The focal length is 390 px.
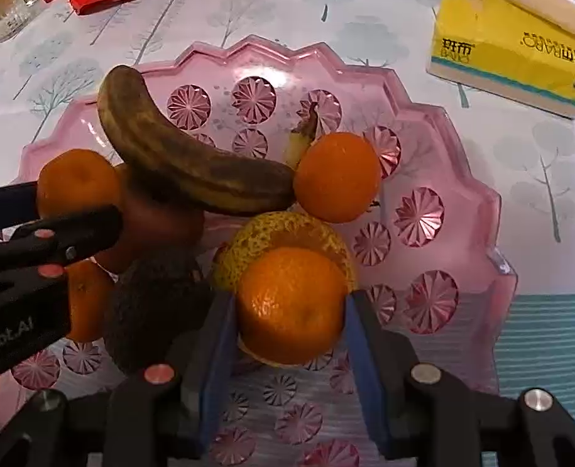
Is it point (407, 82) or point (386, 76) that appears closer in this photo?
point (386, 76)

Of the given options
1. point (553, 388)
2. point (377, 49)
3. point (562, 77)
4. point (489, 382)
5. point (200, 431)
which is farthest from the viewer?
point (377, 49)

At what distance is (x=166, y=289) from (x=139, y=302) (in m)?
0.013

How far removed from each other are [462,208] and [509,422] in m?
0.111

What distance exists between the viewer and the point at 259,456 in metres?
0.150

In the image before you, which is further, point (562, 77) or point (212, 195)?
point (562, 77)

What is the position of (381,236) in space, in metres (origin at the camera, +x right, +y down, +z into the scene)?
(0.047, 0.002, 0.191)

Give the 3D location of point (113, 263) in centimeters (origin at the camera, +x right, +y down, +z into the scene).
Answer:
(-8.9, 1.6, 18.2)

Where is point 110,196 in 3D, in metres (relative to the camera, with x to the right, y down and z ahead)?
(-0.078, -0.015, 0.157)

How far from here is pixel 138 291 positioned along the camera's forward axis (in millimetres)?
145

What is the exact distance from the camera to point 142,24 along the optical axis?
364 mm

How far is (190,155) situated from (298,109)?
0.081 meters

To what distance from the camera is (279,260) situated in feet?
0.404

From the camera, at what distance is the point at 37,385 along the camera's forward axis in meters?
0.156

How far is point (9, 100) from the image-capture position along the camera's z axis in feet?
1.131

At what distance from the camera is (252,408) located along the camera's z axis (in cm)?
17.6

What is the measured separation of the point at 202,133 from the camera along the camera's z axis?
234mm

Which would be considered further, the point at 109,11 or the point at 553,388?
the point at 109,11

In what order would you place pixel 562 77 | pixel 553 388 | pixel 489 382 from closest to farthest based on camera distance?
1. pixel 489 382
2. pixel 553 388
3. pixel 562 77

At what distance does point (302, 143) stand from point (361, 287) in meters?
0.085

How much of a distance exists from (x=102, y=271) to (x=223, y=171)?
0.084 metres

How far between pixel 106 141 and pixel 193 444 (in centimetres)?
20.7

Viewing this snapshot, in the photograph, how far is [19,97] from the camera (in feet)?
1.124
